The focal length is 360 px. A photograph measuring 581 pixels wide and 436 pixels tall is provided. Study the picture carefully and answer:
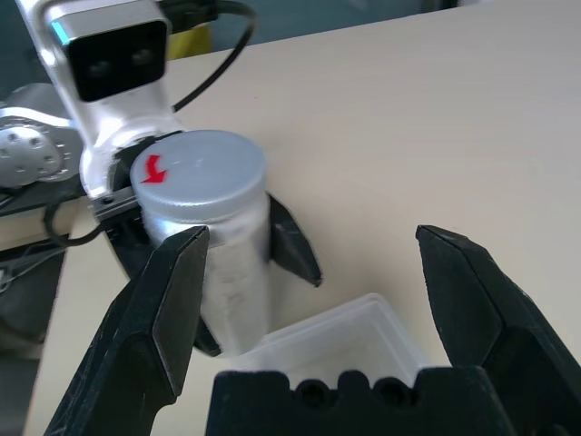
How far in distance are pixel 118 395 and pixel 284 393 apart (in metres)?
0.03

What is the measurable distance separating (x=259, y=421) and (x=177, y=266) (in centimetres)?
4.7

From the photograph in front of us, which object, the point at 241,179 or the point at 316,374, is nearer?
the point at 241,179

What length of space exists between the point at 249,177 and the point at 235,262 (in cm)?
3.6

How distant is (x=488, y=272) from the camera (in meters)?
0.09

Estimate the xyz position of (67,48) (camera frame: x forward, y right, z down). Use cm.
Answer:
(14.1, -8.7, -6.8)

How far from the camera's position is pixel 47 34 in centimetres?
14.7

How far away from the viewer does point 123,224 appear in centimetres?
15.9

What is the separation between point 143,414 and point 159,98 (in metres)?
0.17

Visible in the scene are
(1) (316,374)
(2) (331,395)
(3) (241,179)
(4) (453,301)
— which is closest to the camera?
(2) (331,395)

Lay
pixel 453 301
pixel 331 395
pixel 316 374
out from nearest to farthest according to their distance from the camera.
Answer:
pixel 331 395 < pixel 453 301 < pixel 316 374

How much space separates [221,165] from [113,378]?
94mm

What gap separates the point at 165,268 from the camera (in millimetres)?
89

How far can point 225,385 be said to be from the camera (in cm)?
6.2

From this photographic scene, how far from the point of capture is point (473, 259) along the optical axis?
3.71 inches

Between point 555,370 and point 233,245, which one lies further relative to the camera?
point 233,245

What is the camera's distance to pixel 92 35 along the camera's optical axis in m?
0.14

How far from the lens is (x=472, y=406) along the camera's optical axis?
5.6 cm

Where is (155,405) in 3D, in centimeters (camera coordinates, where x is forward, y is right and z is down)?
(7.8, -2.9, 4.2)

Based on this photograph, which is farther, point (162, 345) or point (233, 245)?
point (233, 245)

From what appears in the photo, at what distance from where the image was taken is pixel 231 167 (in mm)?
143

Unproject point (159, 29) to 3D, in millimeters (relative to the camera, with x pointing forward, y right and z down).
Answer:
(155, -55, -83)

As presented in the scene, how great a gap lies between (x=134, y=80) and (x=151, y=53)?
17 mm
